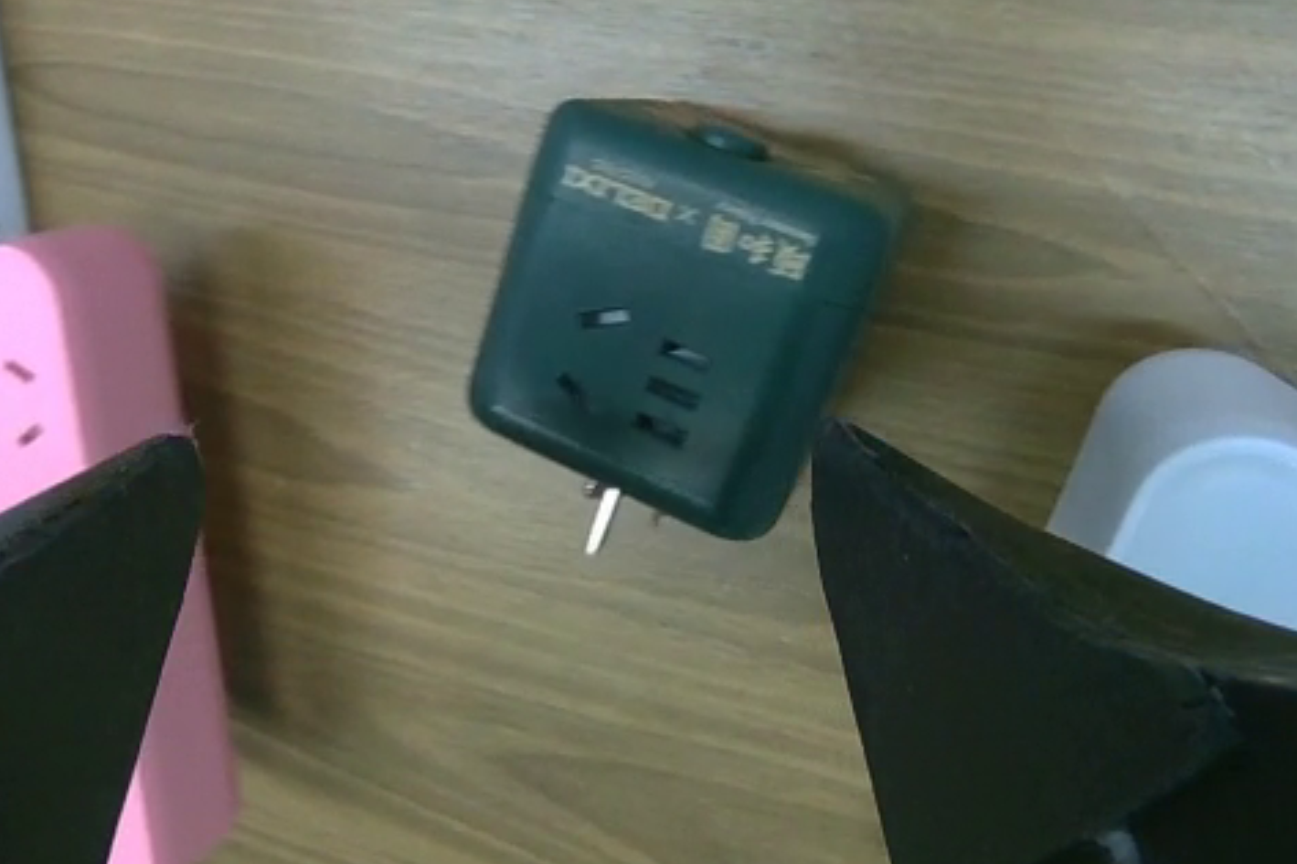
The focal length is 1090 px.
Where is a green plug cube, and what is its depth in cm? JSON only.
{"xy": [678, 322], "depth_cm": 16.4}
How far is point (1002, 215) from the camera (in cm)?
19.6
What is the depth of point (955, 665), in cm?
9.7
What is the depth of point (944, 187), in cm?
19.9
